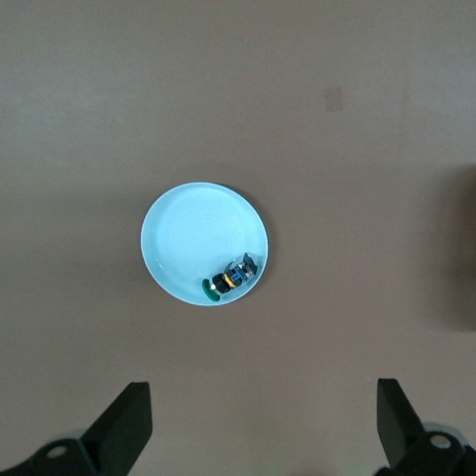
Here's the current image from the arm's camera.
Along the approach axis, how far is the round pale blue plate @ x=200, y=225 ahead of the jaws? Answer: 40.6 centimetres from the fingertips.
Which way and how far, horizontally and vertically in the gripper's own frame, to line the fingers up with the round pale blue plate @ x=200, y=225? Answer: Move 12.2 centimetres to the left and 5.1 centimetres up.
